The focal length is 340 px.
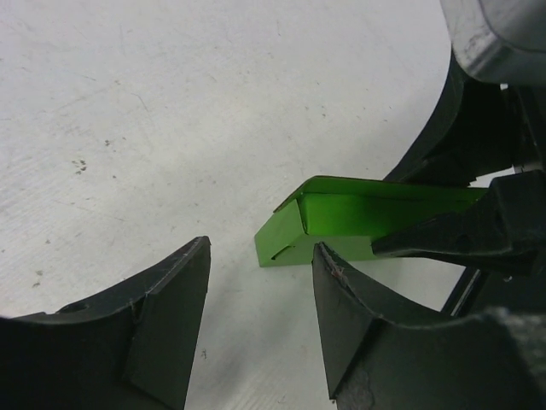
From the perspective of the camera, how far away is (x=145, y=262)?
0.720 ft

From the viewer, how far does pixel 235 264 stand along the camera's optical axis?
23.8 centimetres

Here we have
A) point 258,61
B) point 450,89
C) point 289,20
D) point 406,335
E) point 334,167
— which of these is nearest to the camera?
point 406,335

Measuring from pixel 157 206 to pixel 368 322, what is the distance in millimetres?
201

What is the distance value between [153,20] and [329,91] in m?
0.179

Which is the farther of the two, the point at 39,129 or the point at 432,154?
the point at 39,129

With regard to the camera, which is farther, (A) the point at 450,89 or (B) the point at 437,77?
(B) the point at 437,77

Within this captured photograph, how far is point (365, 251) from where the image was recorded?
223mm

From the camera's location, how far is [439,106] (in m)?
0.145

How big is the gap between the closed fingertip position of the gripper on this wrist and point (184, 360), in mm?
56

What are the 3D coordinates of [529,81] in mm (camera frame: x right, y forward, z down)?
(57, 73, -28)

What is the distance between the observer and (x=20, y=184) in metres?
0.215

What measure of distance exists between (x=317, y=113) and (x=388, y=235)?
0.171m

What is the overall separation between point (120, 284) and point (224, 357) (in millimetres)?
140

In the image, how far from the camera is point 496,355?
3.2 centimetres

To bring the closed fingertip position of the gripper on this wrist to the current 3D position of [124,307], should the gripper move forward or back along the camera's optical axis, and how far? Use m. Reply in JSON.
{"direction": "back", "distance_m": 0.076}

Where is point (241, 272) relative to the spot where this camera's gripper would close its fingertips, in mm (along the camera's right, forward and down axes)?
(-16, 87, 28)

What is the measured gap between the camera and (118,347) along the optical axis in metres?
0.064

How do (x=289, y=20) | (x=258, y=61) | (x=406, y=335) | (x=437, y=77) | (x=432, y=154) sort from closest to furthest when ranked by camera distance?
(x=406, y=335) < (x=432, y=154) < (x=258, y=61) < (x=289, y=20) < (x=437, y=77)

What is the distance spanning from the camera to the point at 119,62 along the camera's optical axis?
0.275m

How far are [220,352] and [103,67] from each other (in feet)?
0.779

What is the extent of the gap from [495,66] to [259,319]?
0.197m

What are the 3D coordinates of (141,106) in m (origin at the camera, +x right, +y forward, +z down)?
(-0.103, 0.265, -0.081)

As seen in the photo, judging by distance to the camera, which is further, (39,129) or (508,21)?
(39,129)

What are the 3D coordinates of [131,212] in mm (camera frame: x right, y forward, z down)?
(-96, 230, 2)

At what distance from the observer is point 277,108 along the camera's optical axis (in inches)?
12.10

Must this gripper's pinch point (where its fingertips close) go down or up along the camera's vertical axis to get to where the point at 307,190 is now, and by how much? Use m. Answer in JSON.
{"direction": "up", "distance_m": 0.026}
